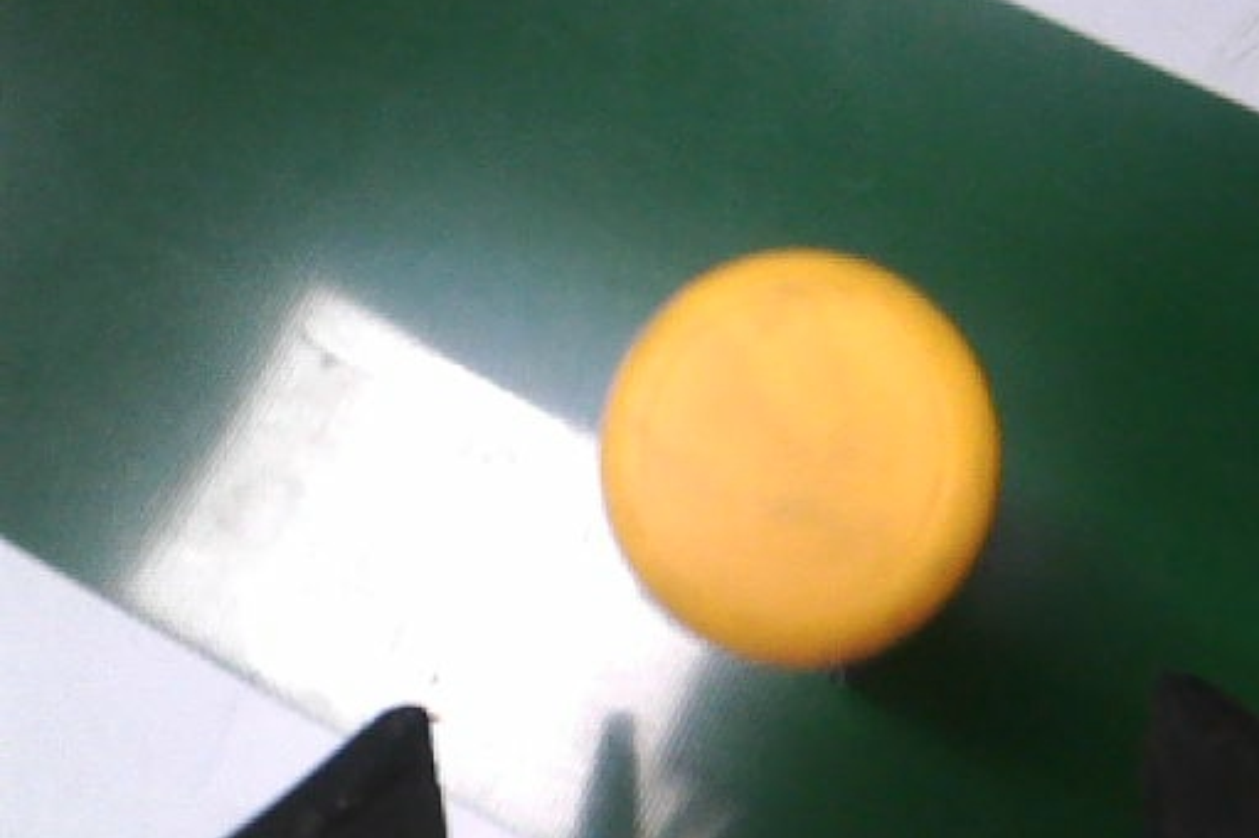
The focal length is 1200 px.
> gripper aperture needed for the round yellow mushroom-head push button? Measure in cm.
Around 3.5 cm
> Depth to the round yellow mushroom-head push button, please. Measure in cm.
Around 10.1 cm
